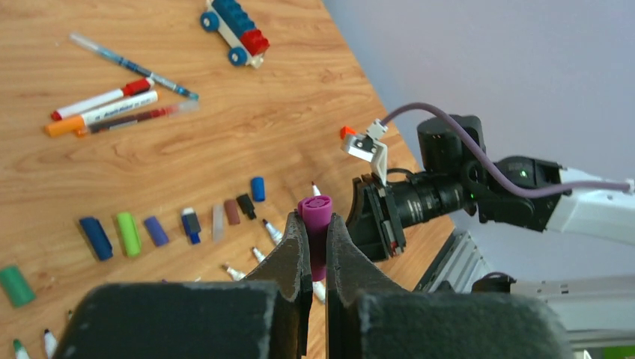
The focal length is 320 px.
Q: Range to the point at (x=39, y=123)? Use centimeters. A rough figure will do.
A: 30cm.
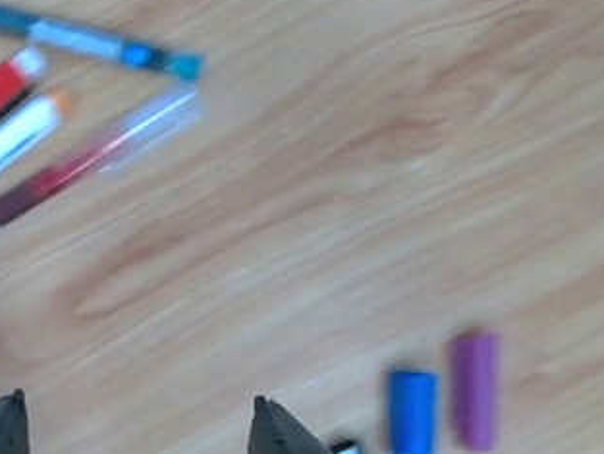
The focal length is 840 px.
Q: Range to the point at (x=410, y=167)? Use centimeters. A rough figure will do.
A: 32cm.
